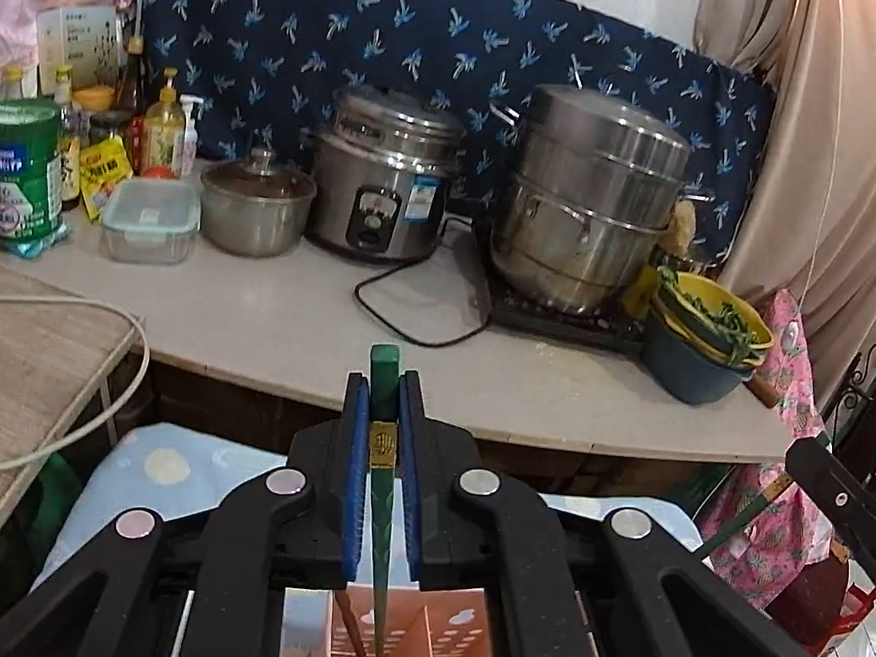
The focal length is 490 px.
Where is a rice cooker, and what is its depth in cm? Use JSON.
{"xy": [388, 152], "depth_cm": 73.2}
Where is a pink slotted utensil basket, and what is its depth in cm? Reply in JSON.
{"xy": [450, 621], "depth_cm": 25.7}
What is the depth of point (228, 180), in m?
0.722
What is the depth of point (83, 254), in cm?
63.3
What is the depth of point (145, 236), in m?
0.624
